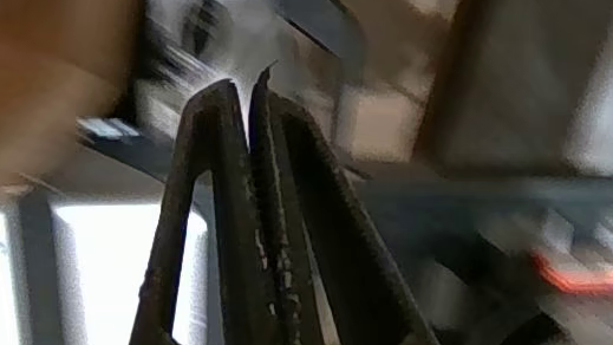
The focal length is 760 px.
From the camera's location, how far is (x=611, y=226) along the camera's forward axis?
1.132ft

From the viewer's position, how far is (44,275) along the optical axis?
0.322m

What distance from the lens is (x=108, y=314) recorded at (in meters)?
0.335

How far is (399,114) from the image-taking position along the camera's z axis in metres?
0.928

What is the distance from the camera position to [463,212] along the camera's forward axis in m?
0.332

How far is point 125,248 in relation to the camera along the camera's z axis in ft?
1.037

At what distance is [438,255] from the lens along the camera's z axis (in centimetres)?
34.2
